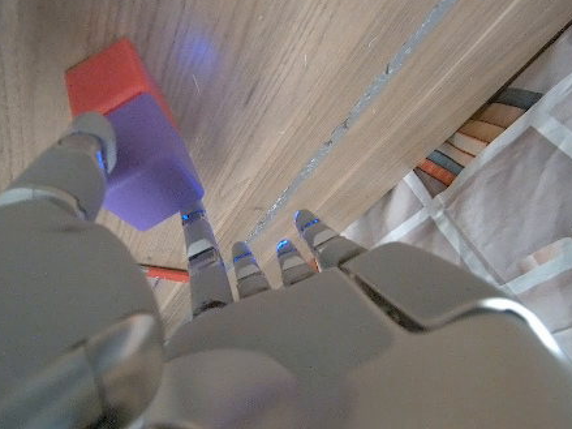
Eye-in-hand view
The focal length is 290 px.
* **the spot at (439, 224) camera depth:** 51.5 centimeters.
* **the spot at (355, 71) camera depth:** 26.9 centimeters.
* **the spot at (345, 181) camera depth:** 44.3 centimeters.
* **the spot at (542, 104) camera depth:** 41.1 centimeters.
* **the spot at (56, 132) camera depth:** 16.7 centimeters.
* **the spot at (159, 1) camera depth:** 14.9 centimeters.
